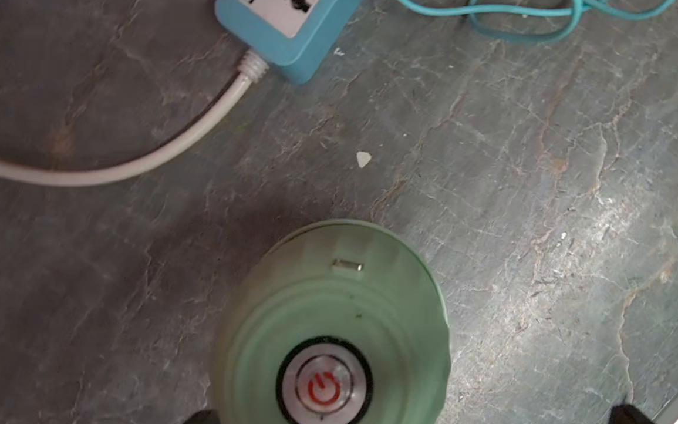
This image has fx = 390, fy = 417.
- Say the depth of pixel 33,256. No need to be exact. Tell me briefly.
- 10 in, roughly.
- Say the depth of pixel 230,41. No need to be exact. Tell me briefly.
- 10 in, roughly.
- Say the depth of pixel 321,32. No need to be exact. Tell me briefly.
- 8 in, roughly.
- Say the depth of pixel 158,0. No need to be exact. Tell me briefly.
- 10 in, roughly.
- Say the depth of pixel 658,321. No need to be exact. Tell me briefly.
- 8 in, roughly.
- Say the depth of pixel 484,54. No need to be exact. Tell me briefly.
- 9 in, roughly.
